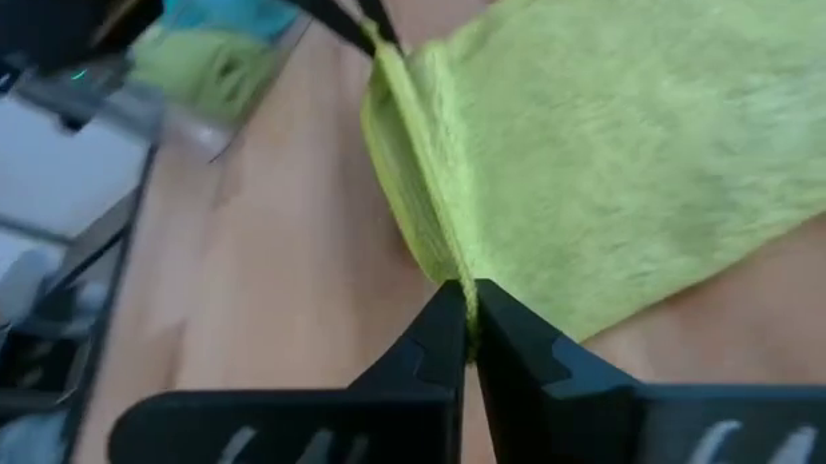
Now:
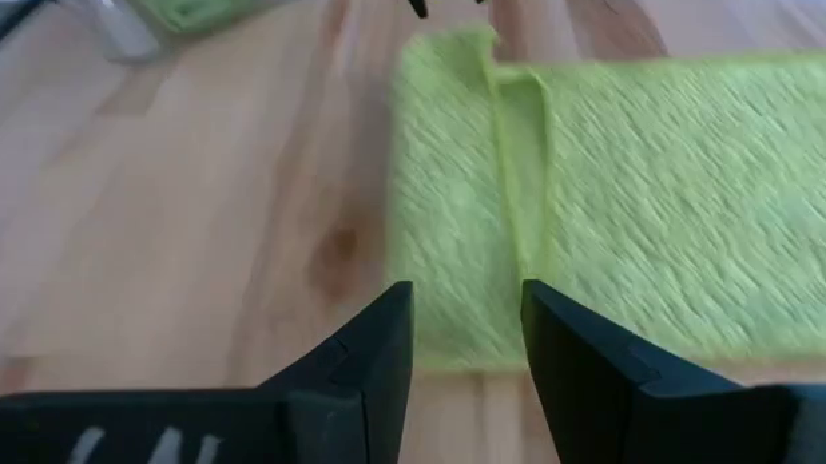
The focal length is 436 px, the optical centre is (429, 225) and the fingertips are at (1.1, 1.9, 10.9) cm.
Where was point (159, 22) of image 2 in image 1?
[222, 115]
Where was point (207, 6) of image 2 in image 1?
[245, 82]
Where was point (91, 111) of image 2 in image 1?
[209, 208]
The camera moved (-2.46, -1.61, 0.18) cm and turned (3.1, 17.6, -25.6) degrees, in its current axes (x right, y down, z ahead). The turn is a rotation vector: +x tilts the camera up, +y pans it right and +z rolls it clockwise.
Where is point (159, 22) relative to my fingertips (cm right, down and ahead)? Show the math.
In image 1: (222, 115)
Lens distortion: small
Corrected for the turn = (222, 115) rotated by (-3.1, -17.6, 25.6) degrees = (118, -5)
Shift in x = 118 − 159 = -41 px
Pixels from centre = 118 − 429 = -311 px
Depth = (focal length × move right − pixels from centre × move ahead) ÷ shift = (436 × (-2.46) − (-311) × 0.18) ÷ (-41) = (-1072.56 − (-55.98)) ÷ (-41) = -1016.58 ÷ (-41) = 24.8 cm
Right of the camera ≈ -15.6 cm
Down from the camera ≈ -11.7 cm
Offset = (right, down, depth) − fingertips = (-15.6, -11.7, 24.8) − (1.1, 1.9, 10.9) = (-16.7, -13.6, 13.9) cm
Would closing now pinch that exact spot? no
